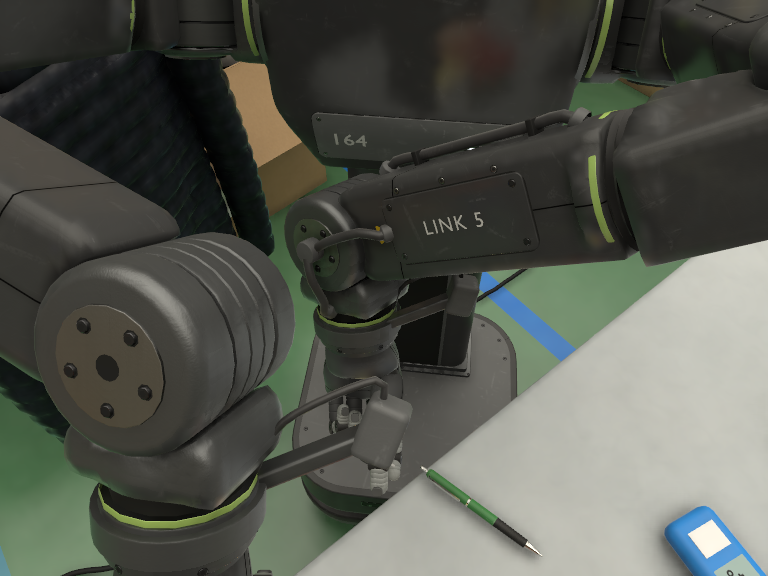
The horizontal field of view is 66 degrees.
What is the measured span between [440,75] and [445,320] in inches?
25.72

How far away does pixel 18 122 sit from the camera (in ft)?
2.75

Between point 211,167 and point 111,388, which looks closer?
point 111,388

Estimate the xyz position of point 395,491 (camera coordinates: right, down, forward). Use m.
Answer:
(0.021, 0.377, 1.097)

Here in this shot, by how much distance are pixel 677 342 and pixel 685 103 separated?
53.1 centimetres

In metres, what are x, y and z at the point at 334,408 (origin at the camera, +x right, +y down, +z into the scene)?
(-0.042, 0.101, 0.498)

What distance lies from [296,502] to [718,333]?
3.149 ft

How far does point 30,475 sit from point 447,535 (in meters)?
1.21

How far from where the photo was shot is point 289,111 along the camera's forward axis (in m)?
0.55

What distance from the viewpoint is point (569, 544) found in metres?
0.57

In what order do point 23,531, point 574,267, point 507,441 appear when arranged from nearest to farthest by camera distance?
1. point 507,441
2. point 23,531
3. point 574,267

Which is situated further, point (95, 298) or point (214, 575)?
point (214, 575)

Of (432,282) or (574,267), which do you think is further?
(574,267)

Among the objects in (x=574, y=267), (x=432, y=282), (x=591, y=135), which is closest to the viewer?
(x=591, y=135)

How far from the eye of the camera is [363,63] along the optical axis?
1.636 ft

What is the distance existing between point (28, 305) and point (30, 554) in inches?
53.77

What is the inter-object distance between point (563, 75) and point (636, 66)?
5.7cm

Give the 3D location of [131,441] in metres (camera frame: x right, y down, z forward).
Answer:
(-0.081, 0.049, 0.190)

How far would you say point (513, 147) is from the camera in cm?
28.7

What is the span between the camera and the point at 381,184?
0.34 metres

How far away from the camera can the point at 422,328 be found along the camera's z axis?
3.724ft

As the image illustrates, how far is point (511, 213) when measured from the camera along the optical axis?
0.30 meters

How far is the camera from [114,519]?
209 millimetres
